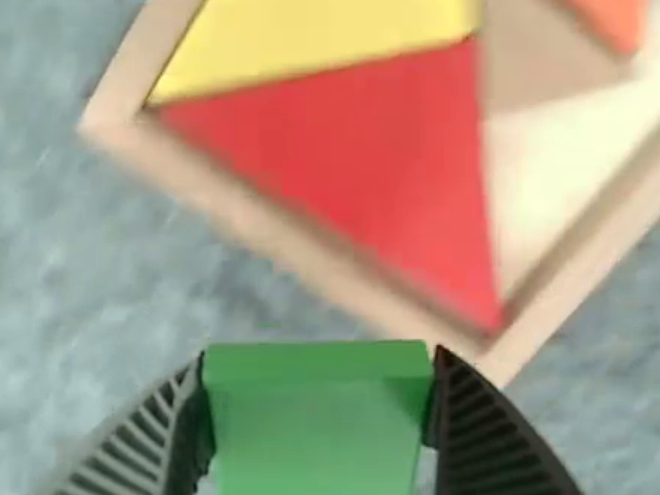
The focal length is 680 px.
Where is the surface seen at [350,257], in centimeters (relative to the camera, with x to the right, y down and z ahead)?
(0.5, 0.2, 16.4)

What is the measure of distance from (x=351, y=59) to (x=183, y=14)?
0.036 m

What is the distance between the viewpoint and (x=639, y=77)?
0.160 metres

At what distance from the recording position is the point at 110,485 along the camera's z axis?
88 millimetres

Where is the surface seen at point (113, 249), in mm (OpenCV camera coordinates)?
(-54, 1, 167)

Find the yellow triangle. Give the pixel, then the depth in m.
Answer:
(321,8), 0.145 m

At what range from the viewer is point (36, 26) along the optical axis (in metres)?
0.152

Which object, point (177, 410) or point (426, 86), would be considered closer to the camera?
point (177, 410)

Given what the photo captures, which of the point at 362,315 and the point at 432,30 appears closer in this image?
the point at 432,30

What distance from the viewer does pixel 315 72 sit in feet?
0.488

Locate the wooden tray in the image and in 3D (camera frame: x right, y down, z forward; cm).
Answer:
(263,231), at (-1.6, -0.4, 15.9)

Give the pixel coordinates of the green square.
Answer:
[314, 434]

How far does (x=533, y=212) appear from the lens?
168mm

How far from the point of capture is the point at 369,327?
0.178 metres

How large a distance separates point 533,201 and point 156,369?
4.14 inches

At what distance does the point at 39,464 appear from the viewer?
0.602 feet

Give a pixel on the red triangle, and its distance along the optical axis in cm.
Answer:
(381,156), 15.5 cm

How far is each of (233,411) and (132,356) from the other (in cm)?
6.9

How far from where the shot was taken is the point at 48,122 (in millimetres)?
158

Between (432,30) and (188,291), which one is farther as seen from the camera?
(188,291)

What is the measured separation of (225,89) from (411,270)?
0.199 ft
